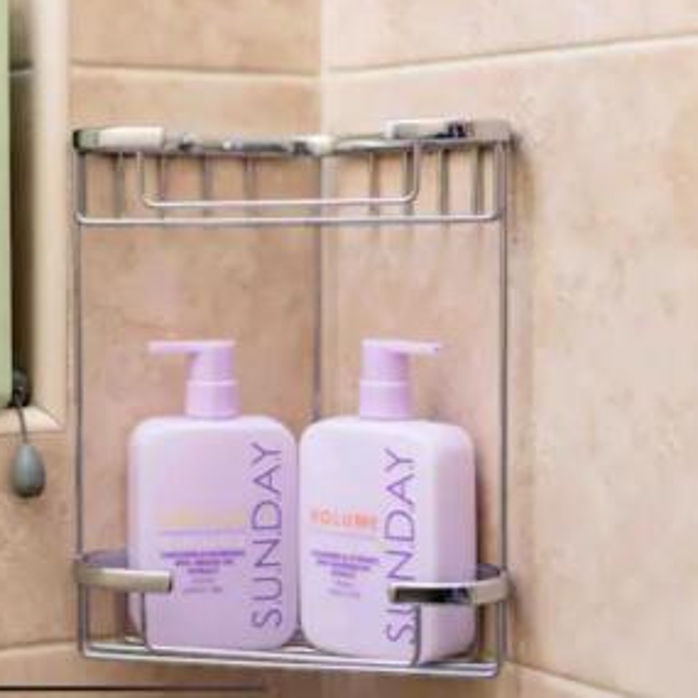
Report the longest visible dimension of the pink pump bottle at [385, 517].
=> approx. 0.16 m
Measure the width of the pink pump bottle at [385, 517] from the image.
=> approx. 0.09 m
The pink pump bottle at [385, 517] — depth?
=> approx. 1.37 m
